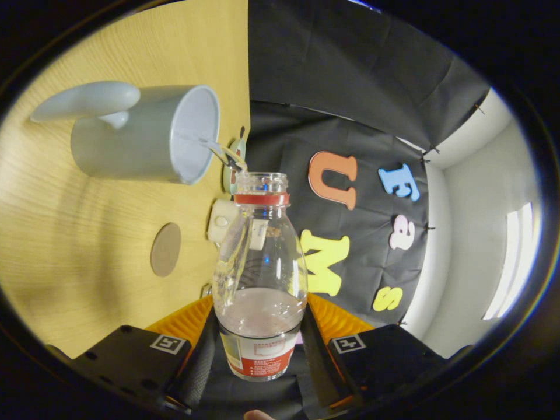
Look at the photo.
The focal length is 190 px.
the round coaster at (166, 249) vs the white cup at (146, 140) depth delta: 21.9 centimetres.
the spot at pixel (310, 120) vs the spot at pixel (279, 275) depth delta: 95.4 centimetres.
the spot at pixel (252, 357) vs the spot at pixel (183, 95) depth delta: 3.3 centimetres.
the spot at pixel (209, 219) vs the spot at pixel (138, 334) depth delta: 44.9 centimetres.
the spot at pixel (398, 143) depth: 125.5 centimetres.
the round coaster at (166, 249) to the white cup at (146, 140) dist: 28.2 centimetres.
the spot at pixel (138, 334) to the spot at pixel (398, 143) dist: 173.6 centimetres.
